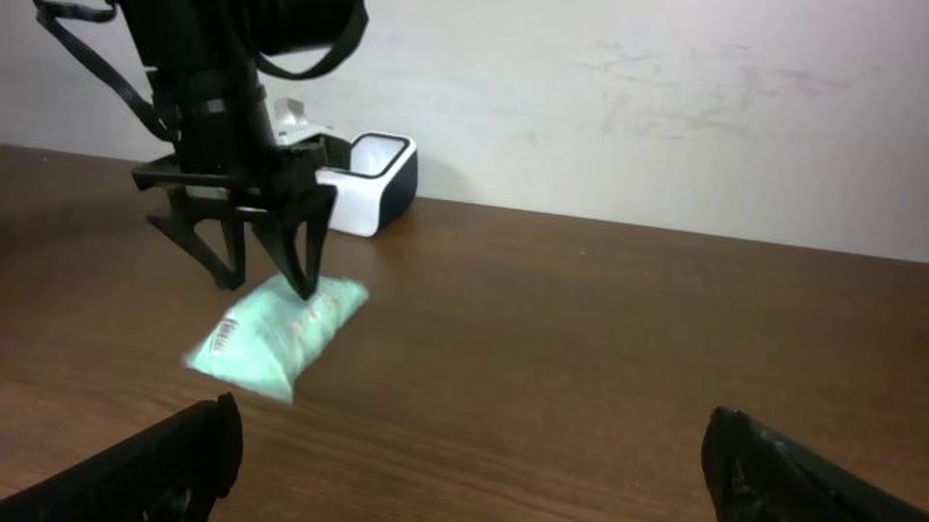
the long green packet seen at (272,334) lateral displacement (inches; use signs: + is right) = -5
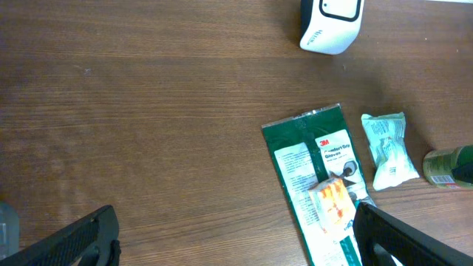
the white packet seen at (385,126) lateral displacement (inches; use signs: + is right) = +9
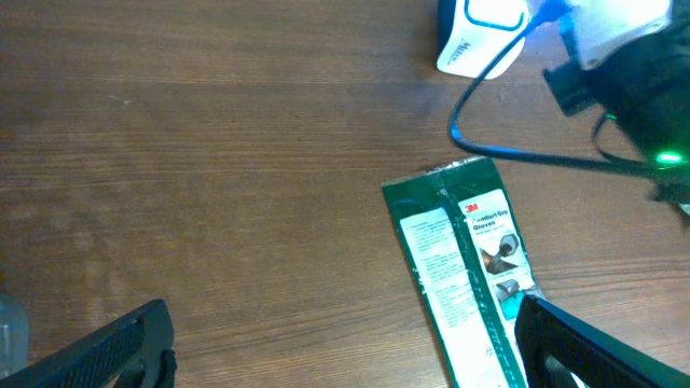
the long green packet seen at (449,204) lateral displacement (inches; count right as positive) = +4
